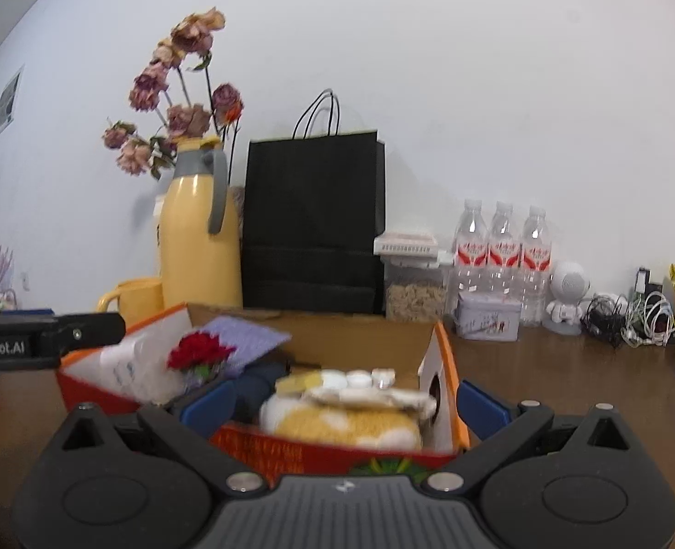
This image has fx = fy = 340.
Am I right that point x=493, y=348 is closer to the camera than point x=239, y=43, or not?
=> Yes
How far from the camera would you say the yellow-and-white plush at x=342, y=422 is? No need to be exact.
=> 203 millimeters
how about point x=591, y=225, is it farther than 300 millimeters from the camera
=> Yes
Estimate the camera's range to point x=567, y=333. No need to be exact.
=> 519 millimeters
